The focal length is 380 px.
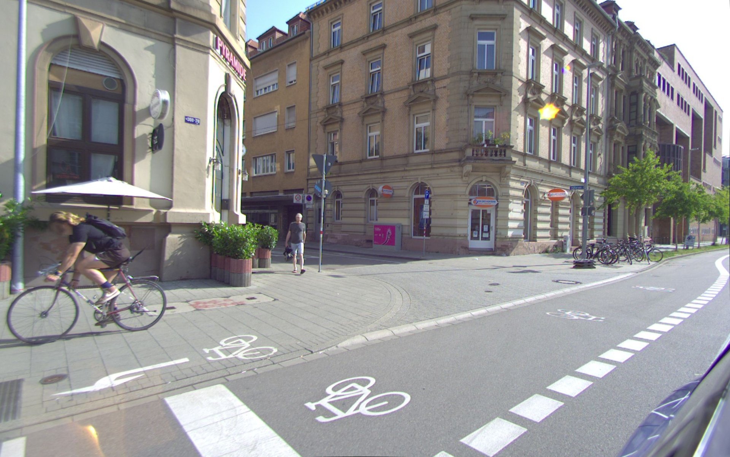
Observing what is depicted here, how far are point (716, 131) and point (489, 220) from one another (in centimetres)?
5806

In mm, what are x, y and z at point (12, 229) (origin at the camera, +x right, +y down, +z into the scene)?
(-6471, 91, 7020)

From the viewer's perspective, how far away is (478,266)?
14545 mm

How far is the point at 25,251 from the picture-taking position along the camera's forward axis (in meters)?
7.50

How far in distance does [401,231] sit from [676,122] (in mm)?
39487

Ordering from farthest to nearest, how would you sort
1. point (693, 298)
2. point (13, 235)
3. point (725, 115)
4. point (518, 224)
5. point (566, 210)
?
point (725, 115), point (566, 210), point (518, 224), point (693, 298), point (13, 235)

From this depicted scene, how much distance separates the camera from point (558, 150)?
23093mm

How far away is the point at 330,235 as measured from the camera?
83.1 feet

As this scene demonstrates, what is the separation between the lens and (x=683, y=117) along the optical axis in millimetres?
42973

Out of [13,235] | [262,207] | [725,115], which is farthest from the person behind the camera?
[725,115]

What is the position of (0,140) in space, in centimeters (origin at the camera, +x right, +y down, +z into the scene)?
(-689, -153, 723)

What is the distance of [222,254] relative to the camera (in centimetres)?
910

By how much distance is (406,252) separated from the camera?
2000 cm

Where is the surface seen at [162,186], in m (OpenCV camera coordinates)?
(-4.73, -0.87, 9.06)

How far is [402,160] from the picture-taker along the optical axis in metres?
21.7

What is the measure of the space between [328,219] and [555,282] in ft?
56.2

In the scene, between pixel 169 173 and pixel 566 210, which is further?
pixel 566 210

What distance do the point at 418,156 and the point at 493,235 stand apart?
5.75 metres

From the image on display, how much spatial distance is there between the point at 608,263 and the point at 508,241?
429 centimetres

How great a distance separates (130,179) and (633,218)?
1427 inches

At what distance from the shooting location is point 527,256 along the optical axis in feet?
61.3

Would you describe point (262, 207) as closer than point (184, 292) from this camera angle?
No

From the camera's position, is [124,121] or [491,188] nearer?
[124,121]
